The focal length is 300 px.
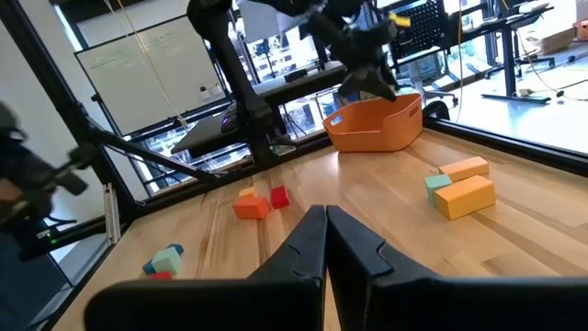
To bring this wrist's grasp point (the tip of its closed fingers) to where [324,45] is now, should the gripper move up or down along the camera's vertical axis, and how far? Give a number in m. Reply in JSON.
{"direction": "up", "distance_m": 0.240}

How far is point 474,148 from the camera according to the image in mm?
508

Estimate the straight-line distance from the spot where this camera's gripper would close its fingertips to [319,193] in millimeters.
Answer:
435

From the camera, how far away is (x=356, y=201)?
18.74 inches

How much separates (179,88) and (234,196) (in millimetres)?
2794

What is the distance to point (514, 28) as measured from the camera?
273.1cm

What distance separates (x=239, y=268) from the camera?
1.348 feet

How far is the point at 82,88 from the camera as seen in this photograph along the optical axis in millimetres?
3042

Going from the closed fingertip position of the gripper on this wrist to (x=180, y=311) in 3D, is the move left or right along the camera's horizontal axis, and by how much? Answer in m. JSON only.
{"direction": "left", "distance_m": 0.025}

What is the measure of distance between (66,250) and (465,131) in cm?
94.4

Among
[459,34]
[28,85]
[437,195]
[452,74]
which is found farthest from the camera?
[452,74]

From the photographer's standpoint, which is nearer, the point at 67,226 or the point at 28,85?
the point at 67,226

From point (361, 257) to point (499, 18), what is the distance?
3362 mm

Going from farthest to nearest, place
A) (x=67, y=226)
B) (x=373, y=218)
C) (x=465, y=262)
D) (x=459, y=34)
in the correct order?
(x=459, y=34) > (x=67, y=226) > (x=373, y=218) > (x=465, y=262)

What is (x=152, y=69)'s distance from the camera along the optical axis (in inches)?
117.49

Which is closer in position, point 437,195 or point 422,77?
point 437,195

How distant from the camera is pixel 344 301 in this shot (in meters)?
0.078

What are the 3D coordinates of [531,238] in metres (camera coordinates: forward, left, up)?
(0.297, -0.232, -0.072)

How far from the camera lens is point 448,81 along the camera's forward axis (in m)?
3.504

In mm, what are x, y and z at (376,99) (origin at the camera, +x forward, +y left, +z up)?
(709, -180, 158)

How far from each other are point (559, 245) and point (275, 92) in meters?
0.957

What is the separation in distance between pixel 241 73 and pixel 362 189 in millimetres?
398

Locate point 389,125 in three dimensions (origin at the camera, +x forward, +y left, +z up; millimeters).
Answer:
(571, -169, 78)

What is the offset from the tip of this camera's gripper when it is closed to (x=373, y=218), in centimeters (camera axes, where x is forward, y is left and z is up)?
(31.0, -9.2, -5.4)

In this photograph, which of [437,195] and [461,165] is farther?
[461,165]

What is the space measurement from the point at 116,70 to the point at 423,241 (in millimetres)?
3419

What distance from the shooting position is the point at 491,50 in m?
3.454
